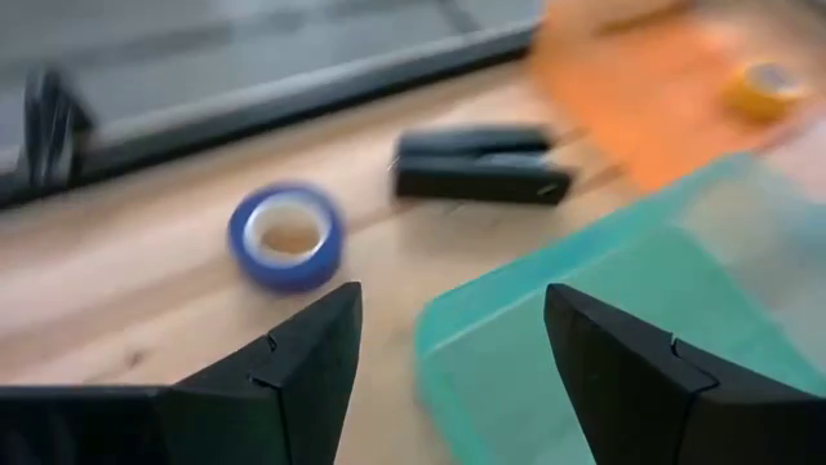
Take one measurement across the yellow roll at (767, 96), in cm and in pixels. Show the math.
Real span ≈ 5.7 cm
Endpoints: (740, 69), (785, 114)
Apparent span = √((785 − 740)² + (114 − 69)²) = 64 px
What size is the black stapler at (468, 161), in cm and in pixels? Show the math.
Real span ≈ 10.3 cm
Endpoints: (396, 157), (549, 166)
Apparent span = √((549 − 396)² + (166 − 157)²) = 153 px
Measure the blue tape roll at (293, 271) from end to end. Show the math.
Real span ≈ 6.1 cm
Endpoints: (229, 238), (342, 238)
Apparent span = 342 − 229 = 113 px
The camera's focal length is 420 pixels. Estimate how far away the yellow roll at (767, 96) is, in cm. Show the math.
Depth = focal length × real span ÷ apparent span = 420 × 5.7 ÷ 64 = 37.4 cm
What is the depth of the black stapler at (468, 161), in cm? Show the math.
Depth = focal length × real span ÷ apparent span = 420 × 10.3 ÷ 153 = 28.3 cm
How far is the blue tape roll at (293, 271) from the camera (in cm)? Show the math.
Depth = focal length × real span ÷ apparent span = 420 × 6.1 ÷ 113 = 22.7 cm
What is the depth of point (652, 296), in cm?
27.5
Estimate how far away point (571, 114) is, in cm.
34.6
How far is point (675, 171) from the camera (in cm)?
33.3
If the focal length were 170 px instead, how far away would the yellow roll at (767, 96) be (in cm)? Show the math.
Depth = focal length × real span ÷ apparent span = 170 × 5.7 ÷ 64 = 15.1 cm
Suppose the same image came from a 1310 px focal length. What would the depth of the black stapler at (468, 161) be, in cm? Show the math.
Depth = focal length × real span ÷ apparent span = 1310 × 10.3 ÷ 153 = 88.2 cm
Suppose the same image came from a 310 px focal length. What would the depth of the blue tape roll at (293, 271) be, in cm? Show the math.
Depth = focal length × real span ÷ apparent span = 310 × 6.1 ÷ 113 = 16.7 cm
